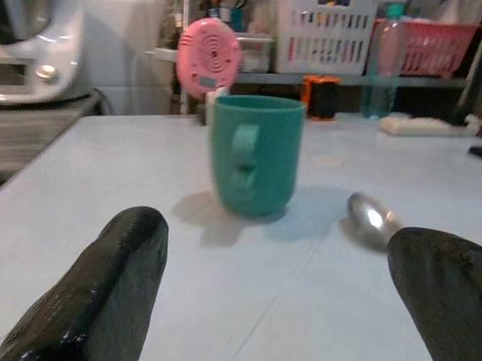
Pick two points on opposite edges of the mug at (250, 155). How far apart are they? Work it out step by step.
True span ≈ 7.3 cm
Endpoints: (210, 150), (298, 162)
Span in the image = √((298 − 210)² + (162 − 150)²) = 89 px
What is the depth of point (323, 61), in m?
0.792
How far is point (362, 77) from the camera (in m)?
0.813
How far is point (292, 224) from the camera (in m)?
0.306
